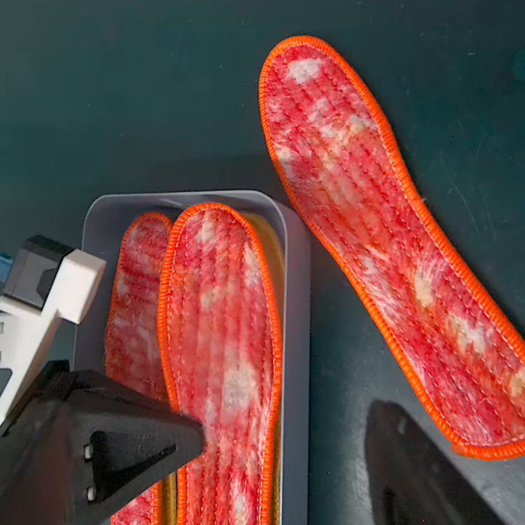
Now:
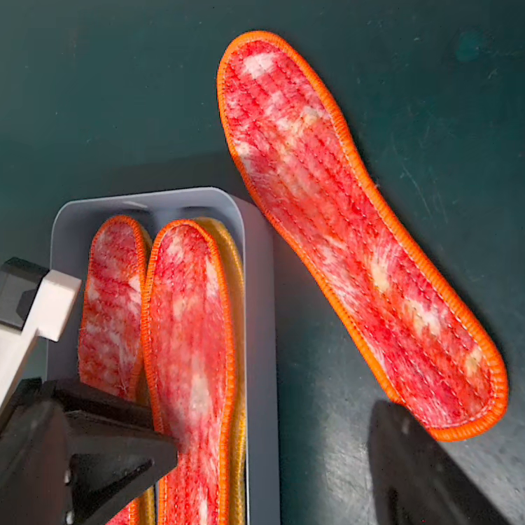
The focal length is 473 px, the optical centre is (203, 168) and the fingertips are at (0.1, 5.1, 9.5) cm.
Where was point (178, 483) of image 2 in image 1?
[204, 484]
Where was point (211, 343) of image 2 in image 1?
[254, 332]
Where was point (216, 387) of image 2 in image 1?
[262, 376]
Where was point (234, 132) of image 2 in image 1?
[274, 136]
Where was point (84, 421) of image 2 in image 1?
[107, 399]
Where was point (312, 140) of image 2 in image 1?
[357, 149]
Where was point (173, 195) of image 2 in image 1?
[211, 194]
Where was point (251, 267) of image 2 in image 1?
[290, 266]
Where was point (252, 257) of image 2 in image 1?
[291, 257]
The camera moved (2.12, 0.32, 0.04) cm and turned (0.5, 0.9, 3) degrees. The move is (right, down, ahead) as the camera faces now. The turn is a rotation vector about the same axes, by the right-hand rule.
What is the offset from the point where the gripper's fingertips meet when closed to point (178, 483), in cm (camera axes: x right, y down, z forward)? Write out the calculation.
In image 1: (204, 484)
Lens distortion: small
With the camera's turn undone = (204, 484) rotated by (-0.5, -0.9, -3) degrees = (213, 490)
Shift in x = 213 − 178 = 35 px
Pixels from centre = 213 − 203 = 10 px
Depth = (focal length × move right − pixels from centre × move ahead) / shift = (473 × 2.12 − 10 × 0.04) / 35 = (1002.76 − 0.4) / 35 = 1002.36 / 35 = 28.6 cm
Right of the camera ≈ -1.6 cm
Down from the camera ≈ 17.8 cm
From the fingertips = (right, down, depth) − fingertips = (-1.6, 17.8, 28.6) − (0.1, 5.1, 9.5) = (-1.7, 12.7, 19.1) cm
Between the fingers? no
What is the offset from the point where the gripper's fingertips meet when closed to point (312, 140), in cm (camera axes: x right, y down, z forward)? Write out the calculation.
In image 1: (357, 149)
Lens distortion: small
With the camera's turn undone = (357, 149) rotated by (-0.5, -0.9, -3) degrees = (348, 145)
Shift in x = 348 − 312 = 36 px
Pixels from centre = 348 − 203 = 145 px
Depth = (focal length × move right − pixels from centre × move ahead) / shift = (473 × 2.12 − 145 × 0.04) / 36 = (1002.76 − 5.8) / 36 = 996.96 / 36 = 27.7 cm
Right of the camera = (x − centre x) × depth / focal length = (312 − 203) × 27.7 / 473 = 6.4 cm
Down from the camera = (y − centre y) × depth / focal length = (140 − 168) × 27.7 / 473 = -1.6 cm
From the fingertips = (right, down, depth) − fingertips = (6.4, -1.6, 27.7) − (0.1, 5.1, 9.5) = (6.3, -6.7, 18.2) cm
Between the fingers? no
